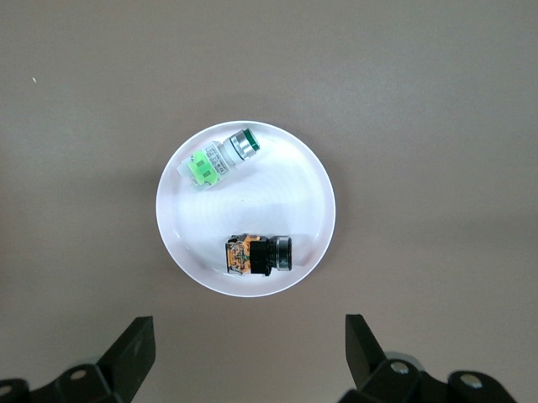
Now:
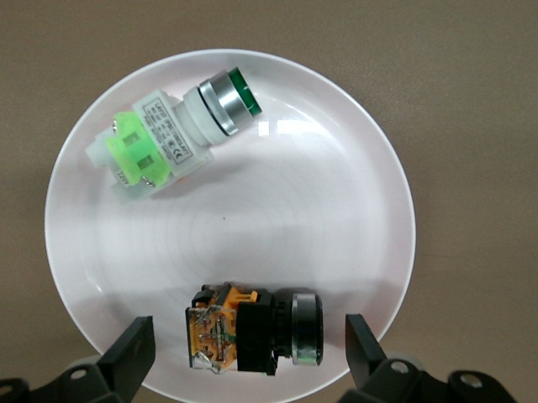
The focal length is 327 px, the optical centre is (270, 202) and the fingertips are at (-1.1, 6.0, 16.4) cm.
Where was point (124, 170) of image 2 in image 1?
[196, 178]
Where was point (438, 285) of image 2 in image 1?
[354, 232]
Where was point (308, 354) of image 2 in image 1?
[284, 265]
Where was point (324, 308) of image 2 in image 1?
[293, 244]
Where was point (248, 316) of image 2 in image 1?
[255, 246]
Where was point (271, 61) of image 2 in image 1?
[264, 126]
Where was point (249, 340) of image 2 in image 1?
[256, 258]
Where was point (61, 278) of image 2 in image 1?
[163, 232]
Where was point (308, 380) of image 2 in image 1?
[285, 279]
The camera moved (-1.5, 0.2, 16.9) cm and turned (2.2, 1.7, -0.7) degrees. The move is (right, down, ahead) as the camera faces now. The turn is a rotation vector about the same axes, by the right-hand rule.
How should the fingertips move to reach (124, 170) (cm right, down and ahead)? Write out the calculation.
Match in image 1: (196, 178)
Lens distortion: small
With the camera's turn undone = (196, 178) rotated by (-2.2, -1.7, 0.7) degrees = (186, 190)
Parallax in x = 186 - 124 = 62 px
Pixels from centre = 186 - 270 = -84 px
Depth = (focal length * move right - pixels from centre * move ahead) / parallax = (327 * (-1.5) - (-84) * 16.9) / 62 = (-490.5 - (-1419.6)) / 62 = 929.1 / 62 = 15.0 cm
Right of the camera = (x - centre x) * depth / focal length = (124 - 270) * 15.0 / 327 = -6.7 cm
Down from the camera = (y - centre y) * depth / focal length = (170 - 202) * 15.0 / 327 = -1.5 cm
Offset = (right, down, depth) - fingertips = (-6.7, -1.5, 15.0) - (-1.1, 6.0, 16.4) = (-5.6, -7.5, -1.4) cm
Between the fingers? no
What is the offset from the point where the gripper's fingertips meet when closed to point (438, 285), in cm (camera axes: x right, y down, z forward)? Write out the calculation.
Match in image 1: (354, 232)
Lens distortion: small
With the camera's turn undone = (354, 232) rotated by (-2.2, -1.7, 0.7) degrees = (344, 245)
Parallax in x = 344 - 438 = -94 px
Pixels from centre = 344 - 270 = 74 px
Depth = (focal length * move right - pixels from centre * move ahead) / parallax = (327 * (-1.5) - 74 * 16.9) / (-94) = (-490.5 - 1250.6) / (-94) = -1741.1 / (-94) = 18.5 cm
Right of the camera = (x - centre x) * depth / focal length = (438 - 270) * 18.5 / 327 = 9.5 cm
Down from the camera = (y - centre y) * depth / focal length = (285 - 202) * 18.5 / 327 = 4.7 cm
Offset = (right, down, depth) - fingertips = (9.5, 4.7, 18.5) - (-1.1, 6.0, 16.4) = (10.6, -1.3, 2.1) cm
Between the fingers? no
